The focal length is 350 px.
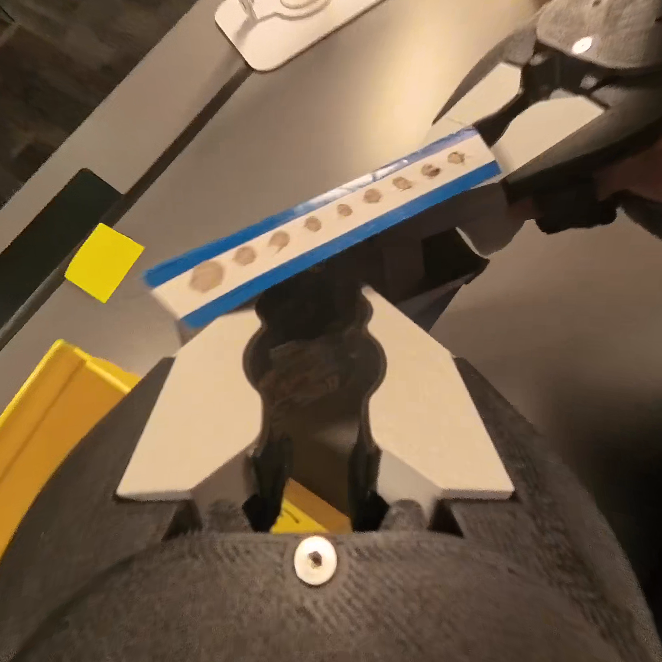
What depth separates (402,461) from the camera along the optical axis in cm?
6.9

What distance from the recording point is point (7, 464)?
0.26 metres

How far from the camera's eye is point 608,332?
0.942ft

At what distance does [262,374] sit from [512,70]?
17.8 centimetres

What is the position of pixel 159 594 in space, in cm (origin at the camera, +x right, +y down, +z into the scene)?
(-2.3, 3.5, 4.7)

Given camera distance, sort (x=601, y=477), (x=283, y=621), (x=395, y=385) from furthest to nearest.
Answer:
(x=601, y=477) → (x=395, y=385) → (x=283, y=621)

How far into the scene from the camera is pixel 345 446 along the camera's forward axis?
0.980 ft

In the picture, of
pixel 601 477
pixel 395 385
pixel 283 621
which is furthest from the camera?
pixel 601 477

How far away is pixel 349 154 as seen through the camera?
378 mm

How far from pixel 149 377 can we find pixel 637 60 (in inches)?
7.68

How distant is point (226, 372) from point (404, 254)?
0.09 metres

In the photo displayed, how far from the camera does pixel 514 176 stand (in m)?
0.14

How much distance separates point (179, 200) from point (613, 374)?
45.7cm

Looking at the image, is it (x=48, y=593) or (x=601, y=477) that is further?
(x=601, y=477)

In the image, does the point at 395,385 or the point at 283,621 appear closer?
the point at 283,621

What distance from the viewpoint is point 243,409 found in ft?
0.26

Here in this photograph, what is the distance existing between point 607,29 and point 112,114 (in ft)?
1.83

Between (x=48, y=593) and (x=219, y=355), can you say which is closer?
(x=48, y=593)

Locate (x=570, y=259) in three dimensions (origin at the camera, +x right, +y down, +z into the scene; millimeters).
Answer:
(206, -61, 307)

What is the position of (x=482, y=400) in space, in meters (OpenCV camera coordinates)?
(0.035, 0.016, 0.083)

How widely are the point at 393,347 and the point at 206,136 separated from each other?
44.3cm

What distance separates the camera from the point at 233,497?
0.224 feet

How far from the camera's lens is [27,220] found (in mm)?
441
